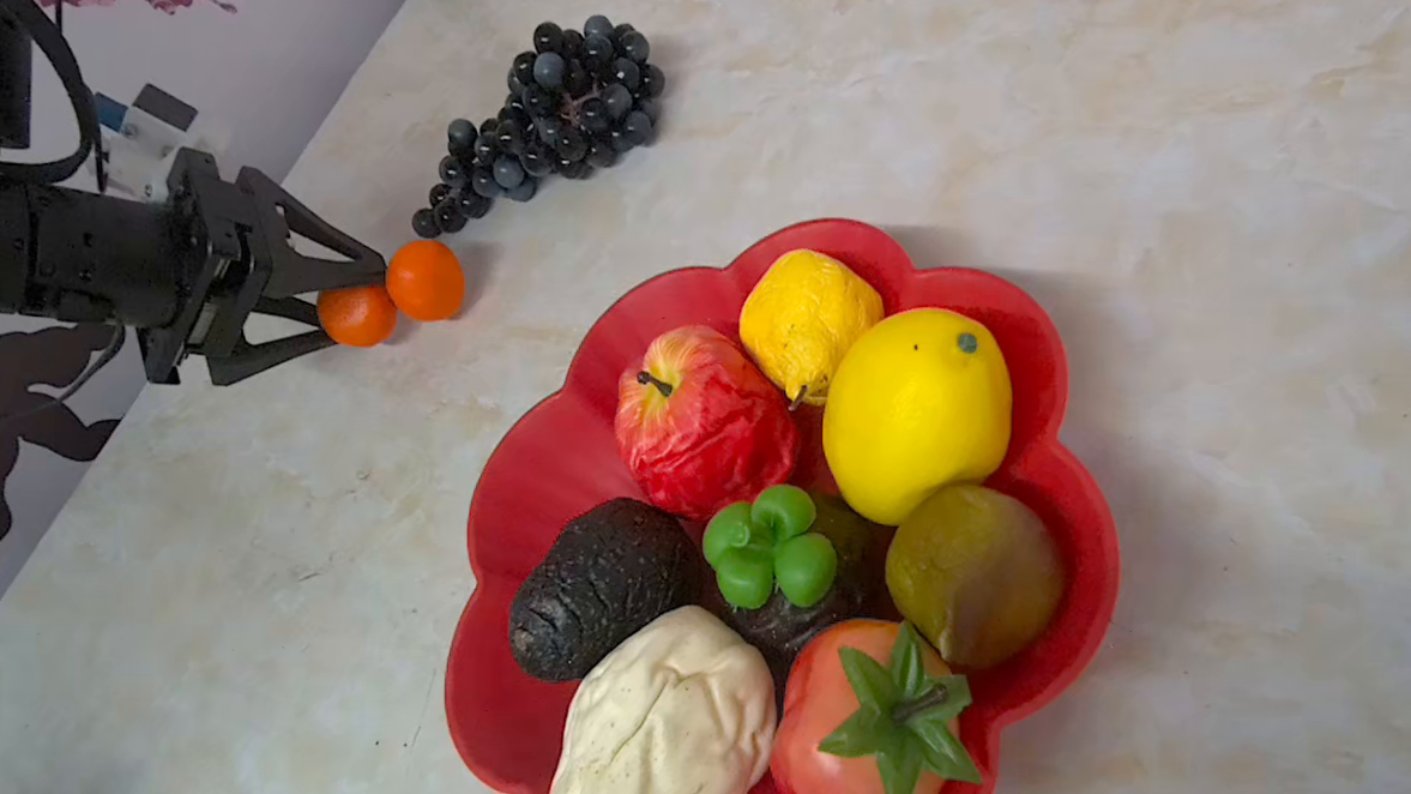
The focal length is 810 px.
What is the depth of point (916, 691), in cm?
23.1
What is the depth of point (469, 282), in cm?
50.8
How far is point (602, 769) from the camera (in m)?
0.250
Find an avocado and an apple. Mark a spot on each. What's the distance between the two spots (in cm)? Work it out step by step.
Avocado: at (620, 571), depth: about 29.2 cm
Apple: at (707, 435), depth: about 30.2 cm
Offset across the image: about 5.5 cm
Depth offset = 30.2 - 29.2 = 1.0 cm
Straight-line distance = sqrt(offset across the image^2 + depth offset^2) = sqrt(5.5^2 + 1.0^2) = 5.6 cm
